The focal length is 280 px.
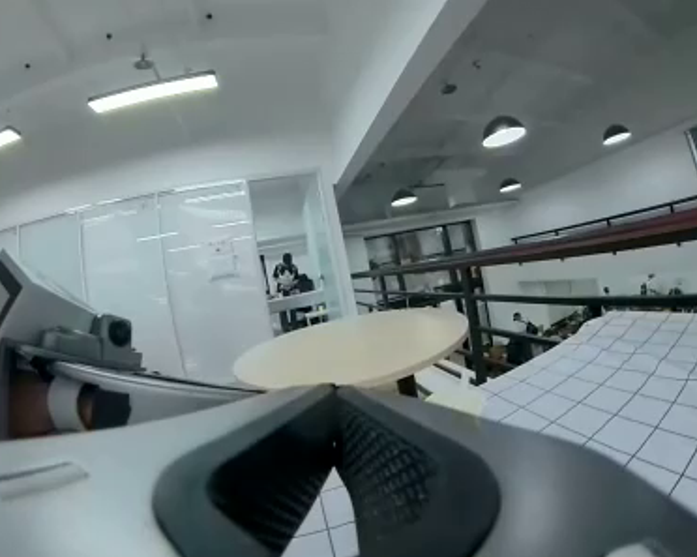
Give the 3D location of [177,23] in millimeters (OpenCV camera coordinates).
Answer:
(-1642, -2416, 1795)

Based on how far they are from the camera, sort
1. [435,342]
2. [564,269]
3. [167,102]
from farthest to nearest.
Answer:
[564,269] → [167,102] → [435,342]

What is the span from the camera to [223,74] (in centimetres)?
251.9

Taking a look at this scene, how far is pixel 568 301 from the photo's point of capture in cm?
90.8

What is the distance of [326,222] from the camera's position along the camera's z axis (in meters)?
3.380

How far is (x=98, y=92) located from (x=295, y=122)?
7.965 ft

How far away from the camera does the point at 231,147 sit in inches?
120.49

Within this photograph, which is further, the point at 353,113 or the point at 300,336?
the point at 353,113

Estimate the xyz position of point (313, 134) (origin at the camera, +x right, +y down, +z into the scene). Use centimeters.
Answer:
(-43.7, -184.3, 330.1)

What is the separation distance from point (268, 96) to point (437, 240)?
192.62 inches

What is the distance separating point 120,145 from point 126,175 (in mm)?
422

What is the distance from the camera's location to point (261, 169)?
3.174 meters

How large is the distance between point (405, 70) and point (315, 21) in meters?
1.739

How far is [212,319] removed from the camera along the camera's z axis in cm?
304.2

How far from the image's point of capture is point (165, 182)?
287.3 centimetres

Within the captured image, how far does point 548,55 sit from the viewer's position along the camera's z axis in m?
2.851

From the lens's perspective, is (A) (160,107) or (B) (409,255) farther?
(B) (409,255)

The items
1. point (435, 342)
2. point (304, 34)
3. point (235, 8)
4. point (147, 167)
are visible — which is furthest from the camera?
point (147, 167)

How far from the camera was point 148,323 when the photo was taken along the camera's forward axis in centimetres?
285.4

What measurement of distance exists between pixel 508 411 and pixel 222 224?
129.82 inches

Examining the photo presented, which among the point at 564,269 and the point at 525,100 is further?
the point at 564,269

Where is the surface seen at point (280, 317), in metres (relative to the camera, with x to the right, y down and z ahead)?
(-1.274, 0.749, 5.187)

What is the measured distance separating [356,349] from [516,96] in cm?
521.1
